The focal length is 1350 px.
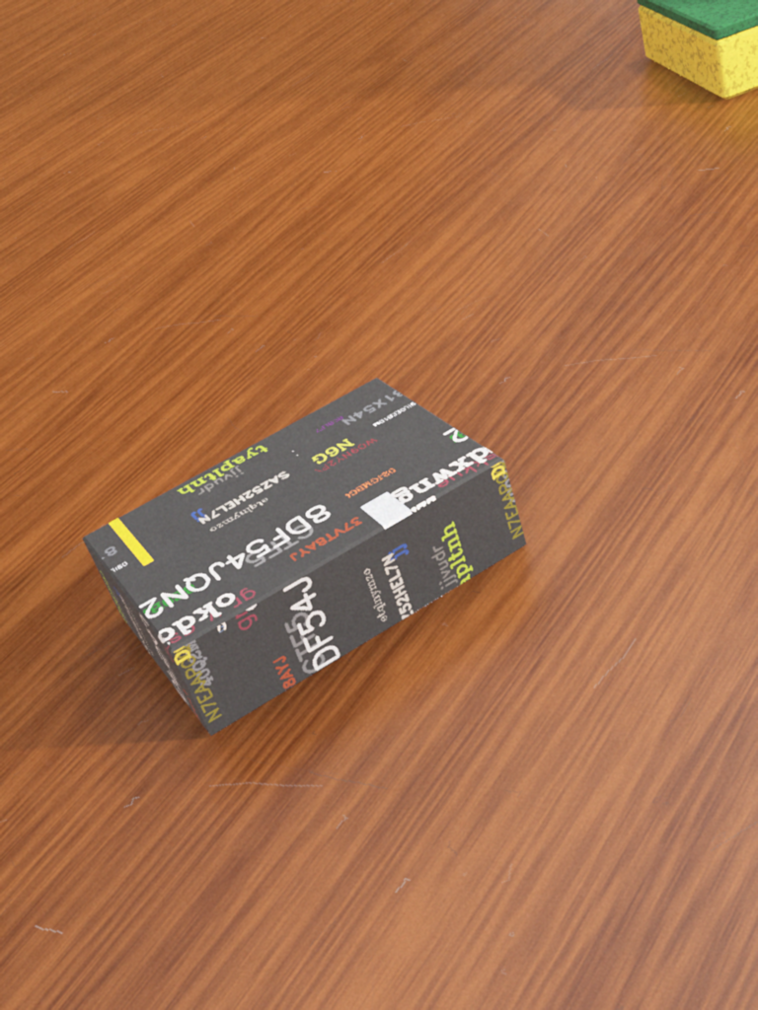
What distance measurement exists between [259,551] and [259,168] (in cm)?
38.5

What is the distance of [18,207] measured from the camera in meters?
0.755

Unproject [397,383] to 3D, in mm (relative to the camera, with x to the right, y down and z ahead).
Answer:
(6, -43, 481)

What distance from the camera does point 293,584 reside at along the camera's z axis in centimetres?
35.0

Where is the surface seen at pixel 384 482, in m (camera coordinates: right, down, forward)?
(0.002, -0.006, 0.374)

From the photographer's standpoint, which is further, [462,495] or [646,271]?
[646,271]

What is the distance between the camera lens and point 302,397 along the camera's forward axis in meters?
0.491

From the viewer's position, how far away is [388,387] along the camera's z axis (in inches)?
16.38

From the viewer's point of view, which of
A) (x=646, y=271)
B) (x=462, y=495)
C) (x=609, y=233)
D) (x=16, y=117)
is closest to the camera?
(x=462, y=495)

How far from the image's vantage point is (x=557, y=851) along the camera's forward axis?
0.296 meters

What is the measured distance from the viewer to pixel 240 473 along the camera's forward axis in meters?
0.399

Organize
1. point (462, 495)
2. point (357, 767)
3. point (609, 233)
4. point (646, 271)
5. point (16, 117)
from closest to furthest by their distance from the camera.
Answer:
point (357, 767)
point (462, 495)
point (646, 271)
point (609, 233)
point (16, 117)

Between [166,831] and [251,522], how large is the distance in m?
0.089

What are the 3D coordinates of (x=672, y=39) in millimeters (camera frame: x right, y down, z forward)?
(137, -217, 632)

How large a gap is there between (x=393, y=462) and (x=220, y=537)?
5.3 cm

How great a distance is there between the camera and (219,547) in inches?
14.59

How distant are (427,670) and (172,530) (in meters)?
0.085

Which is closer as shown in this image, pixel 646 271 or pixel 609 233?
pixel 646 271

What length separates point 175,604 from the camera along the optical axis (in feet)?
1.165

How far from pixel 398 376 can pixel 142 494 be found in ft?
0.327

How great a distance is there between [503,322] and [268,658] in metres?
0.192

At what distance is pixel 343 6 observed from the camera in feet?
2.982
